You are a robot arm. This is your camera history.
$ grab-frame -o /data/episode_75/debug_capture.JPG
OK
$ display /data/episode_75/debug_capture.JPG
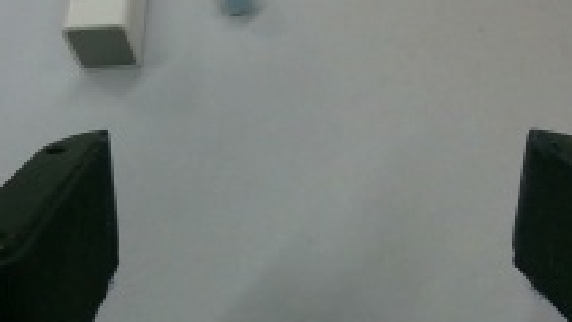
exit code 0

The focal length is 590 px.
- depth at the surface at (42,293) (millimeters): 71
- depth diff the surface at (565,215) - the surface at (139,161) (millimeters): -77
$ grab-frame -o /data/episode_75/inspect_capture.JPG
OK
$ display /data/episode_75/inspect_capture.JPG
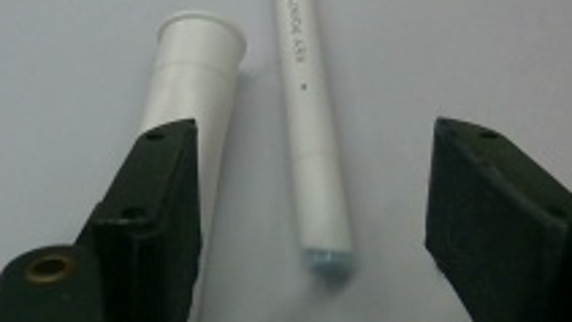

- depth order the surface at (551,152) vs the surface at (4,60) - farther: surface at (4,60)
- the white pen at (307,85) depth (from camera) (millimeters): 172
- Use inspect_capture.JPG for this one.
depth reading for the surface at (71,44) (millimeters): 202
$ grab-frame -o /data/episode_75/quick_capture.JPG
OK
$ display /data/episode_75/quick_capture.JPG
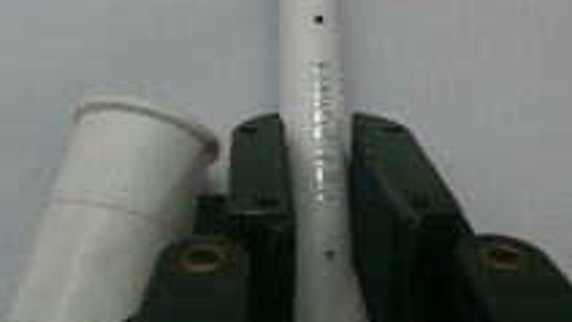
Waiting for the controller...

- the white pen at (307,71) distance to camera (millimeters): 101
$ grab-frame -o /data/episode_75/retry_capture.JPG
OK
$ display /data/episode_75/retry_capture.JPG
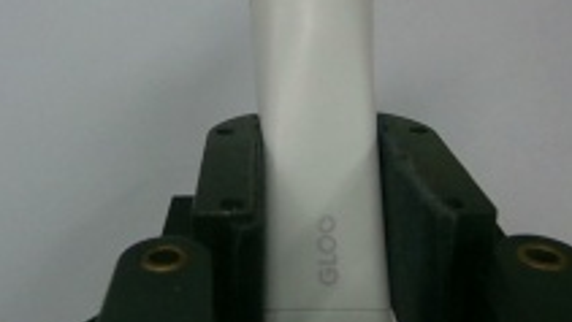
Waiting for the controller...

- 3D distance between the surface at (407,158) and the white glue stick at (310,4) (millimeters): 28
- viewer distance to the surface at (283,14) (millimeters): 89
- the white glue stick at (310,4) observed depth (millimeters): 88
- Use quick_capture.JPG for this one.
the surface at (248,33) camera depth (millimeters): 134
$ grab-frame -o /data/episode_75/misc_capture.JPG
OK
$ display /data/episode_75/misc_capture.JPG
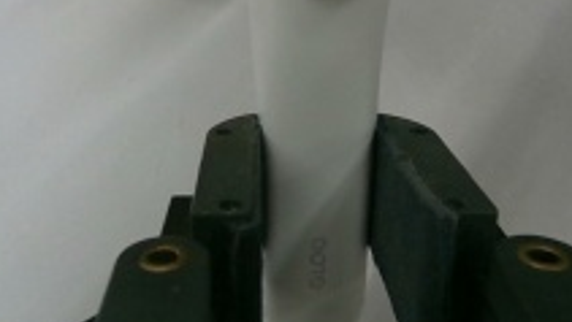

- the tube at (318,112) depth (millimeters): 87
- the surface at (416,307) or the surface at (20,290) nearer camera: surface at (416,307)
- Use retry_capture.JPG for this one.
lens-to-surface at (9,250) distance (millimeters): 152
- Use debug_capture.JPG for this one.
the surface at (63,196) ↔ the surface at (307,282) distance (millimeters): 78
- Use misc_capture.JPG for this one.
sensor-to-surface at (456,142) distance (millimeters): 195
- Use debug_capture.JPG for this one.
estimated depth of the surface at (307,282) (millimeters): 144
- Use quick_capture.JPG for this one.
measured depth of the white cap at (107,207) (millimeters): 92
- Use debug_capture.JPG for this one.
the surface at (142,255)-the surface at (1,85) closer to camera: surface at (142,255)
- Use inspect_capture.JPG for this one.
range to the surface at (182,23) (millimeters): 166
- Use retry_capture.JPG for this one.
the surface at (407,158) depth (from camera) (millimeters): 82
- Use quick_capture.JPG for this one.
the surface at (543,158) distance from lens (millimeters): 121
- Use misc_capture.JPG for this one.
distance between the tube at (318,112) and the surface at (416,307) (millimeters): 30
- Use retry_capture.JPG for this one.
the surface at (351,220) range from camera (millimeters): 80
